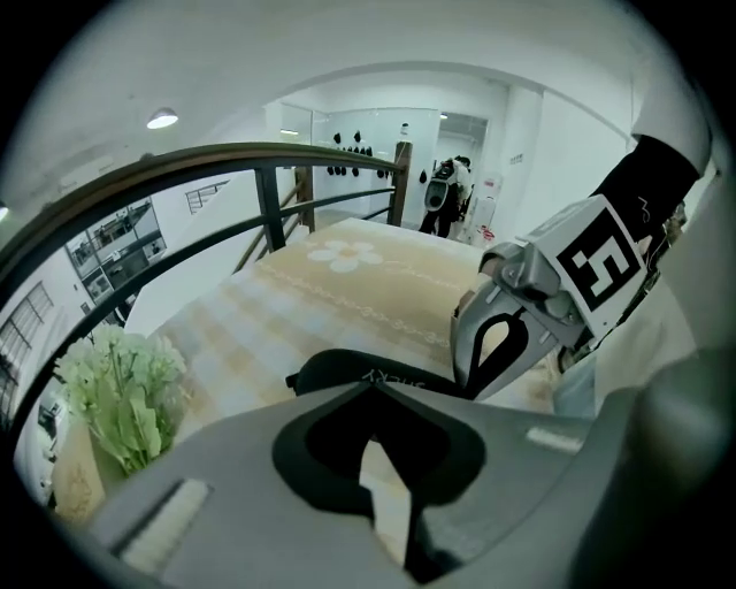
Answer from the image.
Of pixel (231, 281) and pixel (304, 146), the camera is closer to pixel (231, 281).
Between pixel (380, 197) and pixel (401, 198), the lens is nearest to pixel (401, 198).
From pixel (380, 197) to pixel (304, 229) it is 194 centimeters.
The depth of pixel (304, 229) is 246 centimeters.
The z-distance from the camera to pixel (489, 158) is 197 centimeters.
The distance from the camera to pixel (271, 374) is 17 centimeters.
